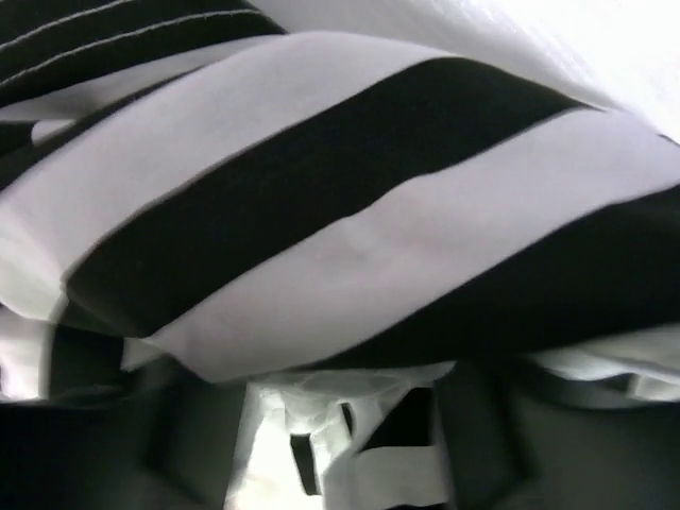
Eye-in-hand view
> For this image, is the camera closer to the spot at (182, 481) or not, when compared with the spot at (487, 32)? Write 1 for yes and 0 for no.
1
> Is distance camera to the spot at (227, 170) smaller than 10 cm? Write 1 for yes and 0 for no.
1
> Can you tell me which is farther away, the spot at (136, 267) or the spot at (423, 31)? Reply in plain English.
The spot at (423, 31) is more distant.
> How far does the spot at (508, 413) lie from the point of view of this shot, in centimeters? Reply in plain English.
About 8 cm from the camera.
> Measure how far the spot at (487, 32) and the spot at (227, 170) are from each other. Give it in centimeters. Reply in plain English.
Just about 8 cm.
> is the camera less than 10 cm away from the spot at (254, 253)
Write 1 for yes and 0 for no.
1
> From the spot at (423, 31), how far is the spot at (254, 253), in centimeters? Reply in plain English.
They're about 8 cm apart.
